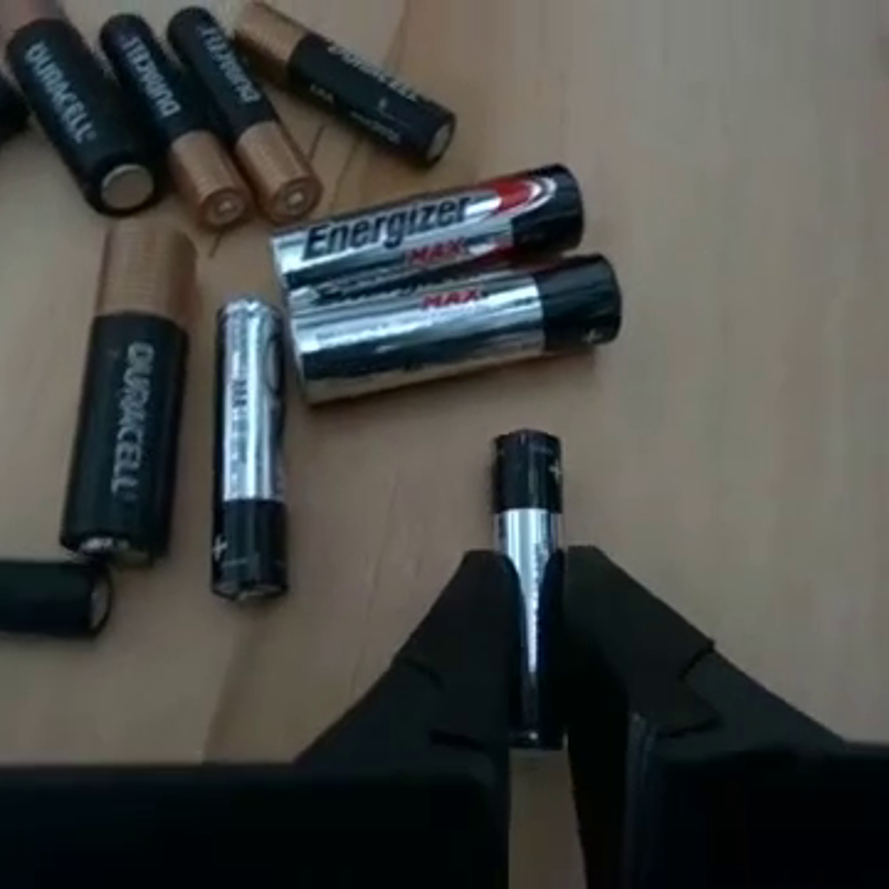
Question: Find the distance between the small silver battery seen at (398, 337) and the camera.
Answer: 0.113m

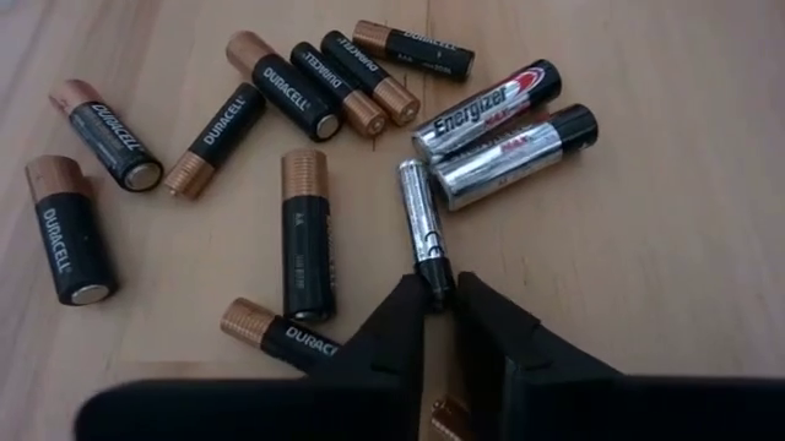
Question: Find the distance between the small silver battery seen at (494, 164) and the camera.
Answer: 0.110m

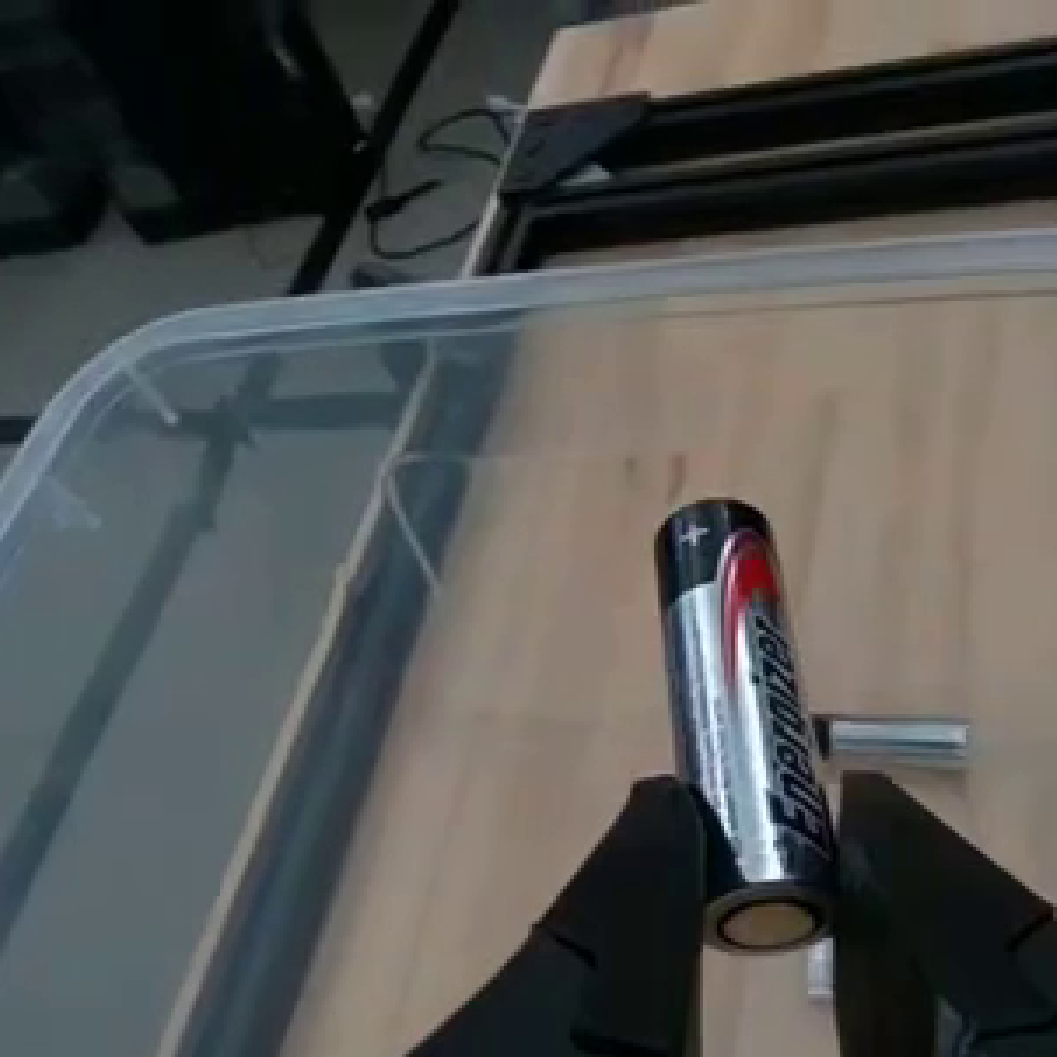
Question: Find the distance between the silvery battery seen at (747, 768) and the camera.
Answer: 0.100m

